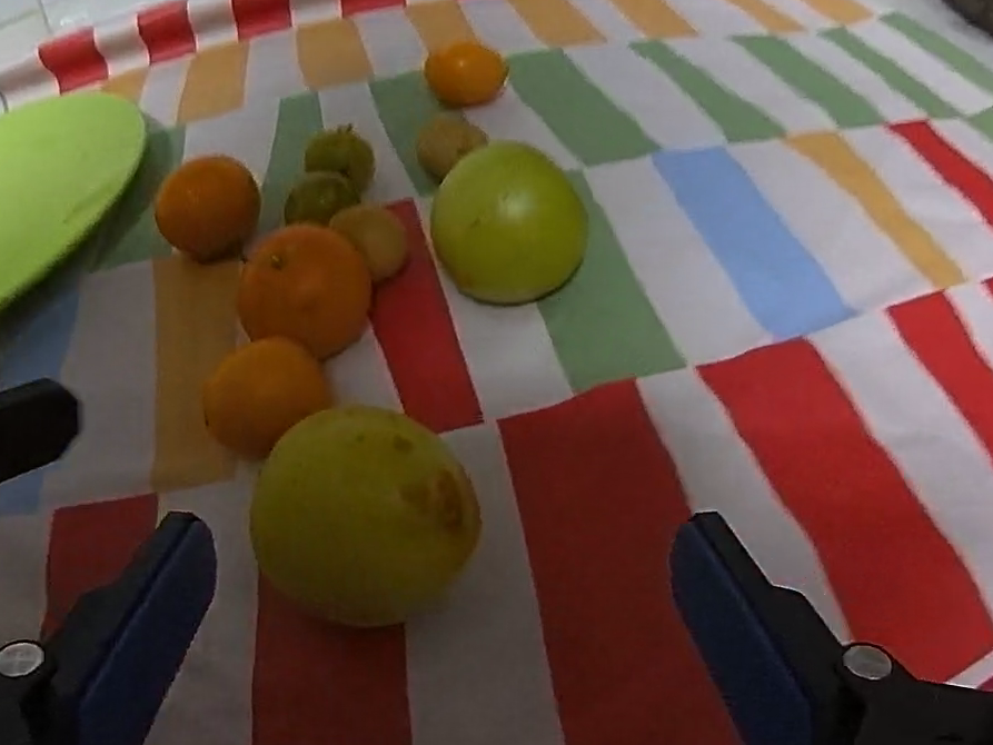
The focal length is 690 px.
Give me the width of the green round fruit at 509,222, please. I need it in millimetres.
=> 46 mm
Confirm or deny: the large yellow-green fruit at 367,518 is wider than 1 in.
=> yes
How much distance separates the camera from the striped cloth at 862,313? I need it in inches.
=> 8.1 in
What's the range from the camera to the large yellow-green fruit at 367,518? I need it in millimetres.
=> 129 mm
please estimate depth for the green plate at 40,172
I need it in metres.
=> 0.313 m
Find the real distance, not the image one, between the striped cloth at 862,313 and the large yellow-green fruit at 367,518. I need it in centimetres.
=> 18.1 cm
